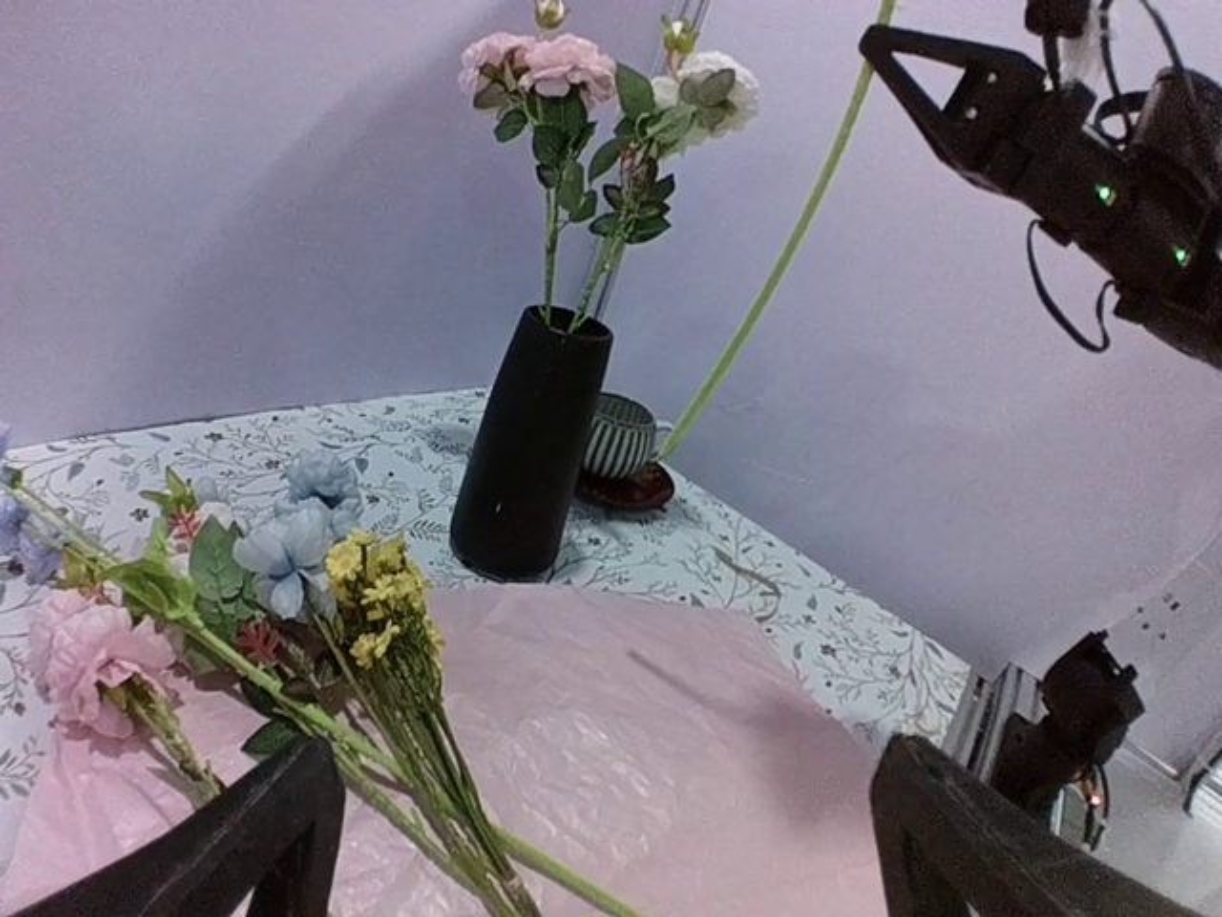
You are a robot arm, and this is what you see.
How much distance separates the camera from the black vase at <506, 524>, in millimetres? 504 millimetres
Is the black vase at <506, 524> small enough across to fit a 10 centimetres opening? yes
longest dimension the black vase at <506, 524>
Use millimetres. 225 millimetres
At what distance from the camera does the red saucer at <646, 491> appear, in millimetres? 712 millimetres
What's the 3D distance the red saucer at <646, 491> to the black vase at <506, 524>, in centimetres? 24.1 centimetres
